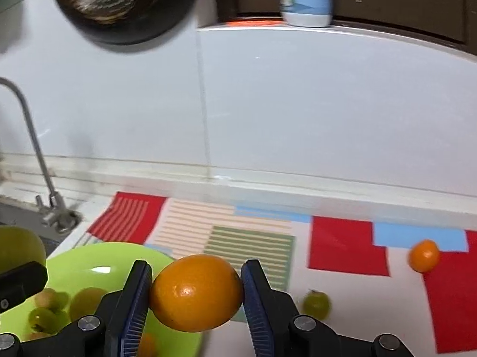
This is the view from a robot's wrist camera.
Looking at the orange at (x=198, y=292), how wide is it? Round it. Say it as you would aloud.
four centimetres
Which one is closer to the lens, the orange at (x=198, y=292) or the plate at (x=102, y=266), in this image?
the orange
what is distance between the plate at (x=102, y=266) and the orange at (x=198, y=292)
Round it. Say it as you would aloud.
twenty-six centimetres
